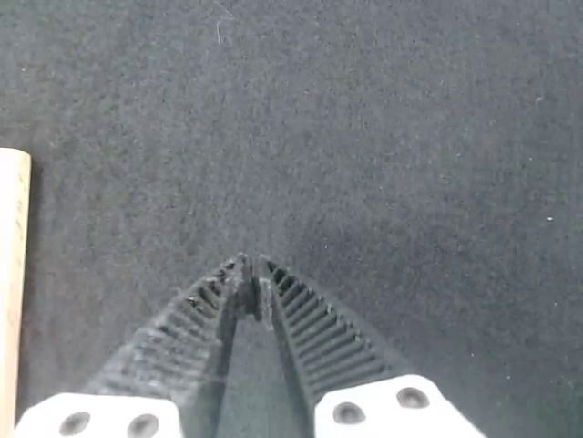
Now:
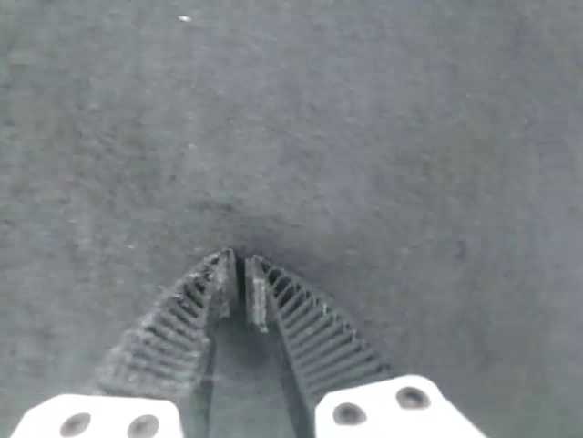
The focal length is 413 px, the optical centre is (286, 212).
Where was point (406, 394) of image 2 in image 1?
on the gripper
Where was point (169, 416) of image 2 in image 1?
on the gripper
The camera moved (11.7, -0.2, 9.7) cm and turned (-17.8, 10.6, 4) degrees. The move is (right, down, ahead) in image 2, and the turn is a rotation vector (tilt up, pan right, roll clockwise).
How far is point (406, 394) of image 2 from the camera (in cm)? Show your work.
Match in image 1: it moves with the camera, so can't triangulate
Depth by eye ≈ 7.8 cm
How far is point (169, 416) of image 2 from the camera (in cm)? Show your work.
Match in image 1: it moves with the camera, so can't triangulate
Depth by eye ≈ 7.2 cm
